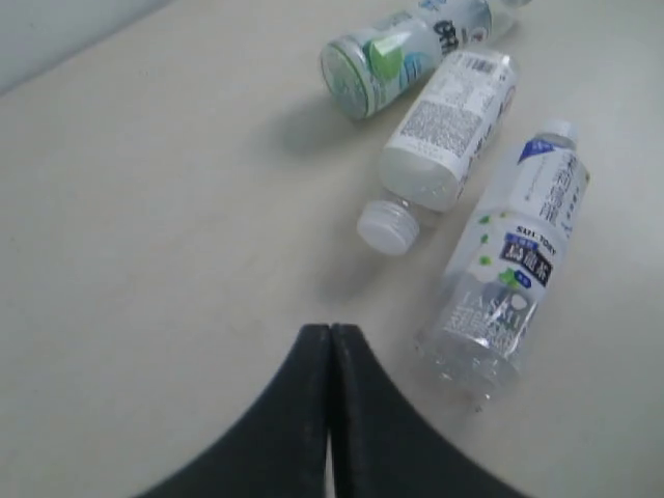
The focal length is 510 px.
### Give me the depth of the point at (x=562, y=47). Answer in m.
About 0.481 metres

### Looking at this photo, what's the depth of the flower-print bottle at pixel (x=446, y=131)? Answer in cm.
About 35.8 centimetres

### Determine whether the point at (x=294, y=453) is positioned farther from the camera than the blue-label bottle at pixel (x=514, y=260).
No

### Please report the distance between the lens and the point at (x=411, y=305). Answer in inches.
About 14.2 inches

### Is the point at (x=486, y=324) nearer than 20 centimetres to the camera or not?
No

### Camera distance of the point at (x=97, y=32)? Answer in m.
About 0.555 metres

